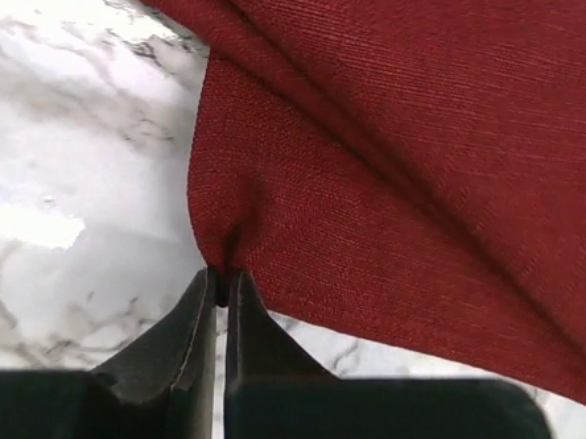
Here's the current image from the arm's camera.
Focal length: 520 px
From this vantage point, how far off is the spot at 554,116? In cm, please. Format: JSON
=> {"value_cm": 16.0}
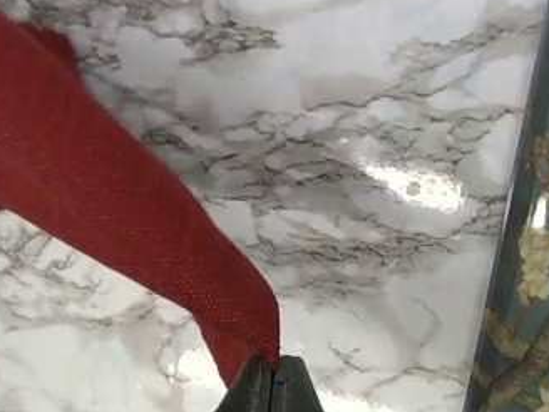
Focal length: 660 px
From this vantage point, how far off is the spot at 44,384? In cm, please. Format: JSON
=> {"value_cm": 49.0}
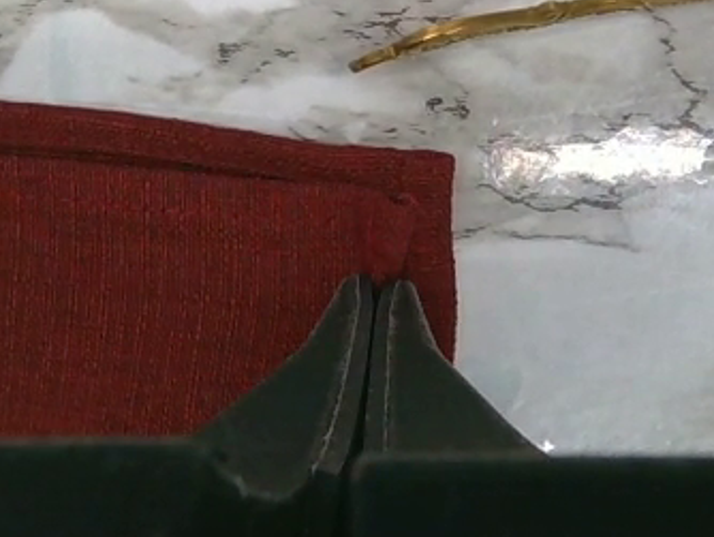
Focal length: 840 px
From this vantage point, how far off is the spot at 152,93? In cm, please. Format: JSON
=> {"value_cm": 16.2}
